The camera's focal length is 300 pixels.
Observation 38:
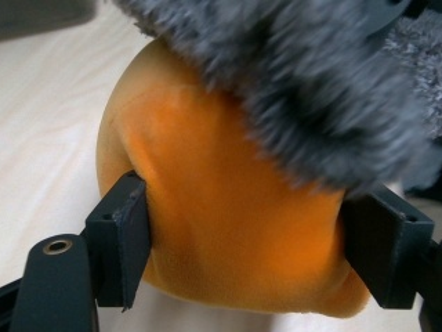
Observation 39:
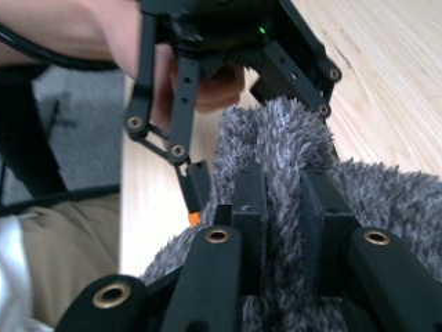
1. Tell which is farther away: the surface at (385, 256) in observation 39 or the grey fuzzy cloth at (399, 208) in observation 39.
The grey fuzzy cloth at (399, 208) in observation 39
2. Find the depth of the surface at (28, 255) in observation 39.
31.6 cm
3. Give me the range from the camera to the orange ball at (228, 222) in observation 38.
8.1 cm
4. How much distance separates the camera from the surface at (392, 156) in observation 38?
6.2 cm
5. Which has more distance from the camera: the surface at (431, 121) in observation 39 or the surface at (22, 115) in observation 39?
The surface at (22, 115) in observation 39
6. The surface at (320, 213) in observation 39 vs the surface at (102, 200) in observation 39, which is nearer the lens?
The surface at (320, 213) in observation 39
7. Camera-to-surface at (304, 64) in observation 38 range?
6.8 cm
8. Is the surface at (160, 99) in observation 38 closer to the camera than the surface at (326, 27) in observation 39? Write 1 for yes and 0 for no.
1
